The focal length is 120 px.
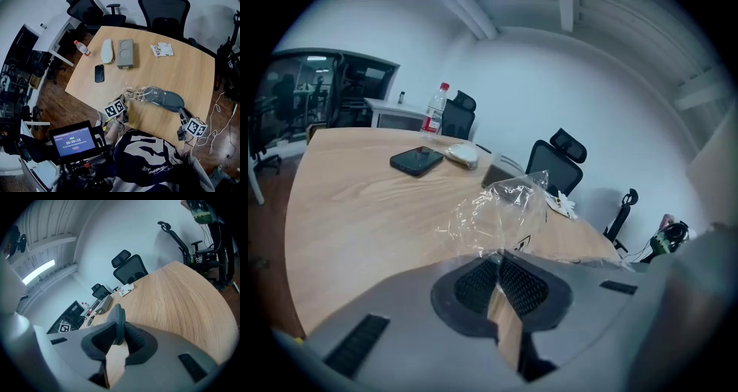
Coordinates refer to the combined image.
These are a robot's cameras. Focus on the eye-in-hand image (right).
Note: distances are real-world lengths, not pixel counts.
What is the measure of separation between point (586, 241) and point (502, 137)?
1450 millimetres

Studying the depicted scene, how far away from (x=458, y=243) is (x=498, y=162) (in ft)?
0.791

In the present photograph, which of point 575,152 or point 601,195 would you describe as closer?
point 575,152

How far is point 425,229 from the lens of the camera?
133 millimetres

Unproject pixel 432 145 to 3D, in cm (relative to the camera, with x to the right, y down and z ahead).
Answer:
(-23.4, -18.4, 38.0)

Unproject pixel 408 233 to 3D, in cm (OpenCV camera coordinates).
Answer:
(-10.4, 4.6, 11.6)

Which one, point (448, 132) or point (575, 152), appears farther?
point (448, 132)

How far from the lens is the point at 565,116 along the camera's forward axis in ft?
3.478

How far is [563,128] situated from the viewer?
1110mm

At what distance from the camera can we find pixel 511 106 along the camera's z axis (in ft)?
4.162

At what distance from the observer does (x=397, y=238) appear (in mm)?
103

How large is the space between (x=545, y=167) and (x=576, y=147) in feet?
1.067

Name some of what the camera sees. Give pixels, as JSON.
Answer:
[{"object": "crumpled bag", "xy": [497, 214]}]

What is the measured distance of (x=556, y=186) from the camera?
2.983ft

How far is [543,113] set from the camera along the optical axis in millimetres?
1149

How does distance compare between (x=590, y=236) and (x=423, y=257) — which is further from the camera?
(x=590, y=236)

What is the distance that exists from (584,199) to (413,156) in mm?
1606

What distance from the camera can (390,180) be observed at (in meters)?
0.159
